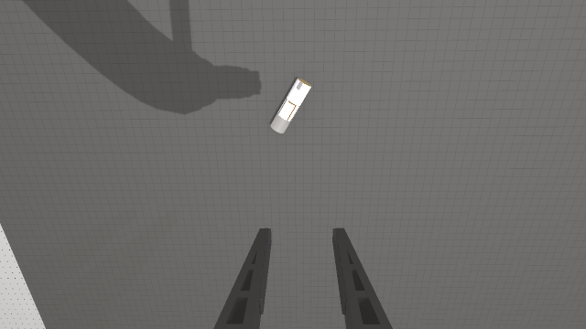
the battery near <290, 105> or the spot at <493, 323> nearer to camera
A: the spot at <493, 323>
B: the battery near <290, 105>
B
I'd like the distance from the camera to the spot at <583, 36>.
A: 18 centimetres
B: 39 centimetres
B
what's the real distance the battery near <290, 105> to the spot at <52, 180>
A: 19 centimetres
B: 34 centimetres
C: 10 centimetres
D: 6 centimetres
B
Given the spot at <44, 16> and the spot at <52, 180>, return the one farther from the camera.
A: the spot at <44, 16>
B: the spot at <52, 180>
B
